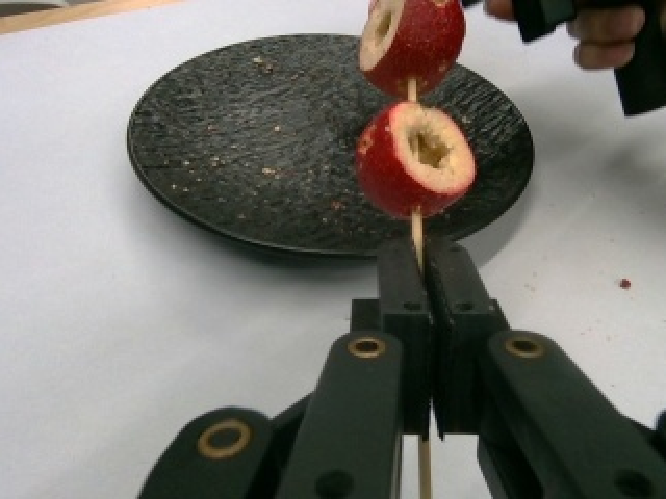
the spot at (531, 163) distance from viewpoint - 22.0cm
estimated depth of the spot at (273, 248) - 17.5cm
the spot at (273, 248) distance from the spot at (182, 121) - 11.0cm
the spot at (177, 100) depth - 25.3cm
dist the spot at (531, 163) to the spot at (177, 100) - 19.0cm
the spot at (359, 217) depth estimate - 20.3cm
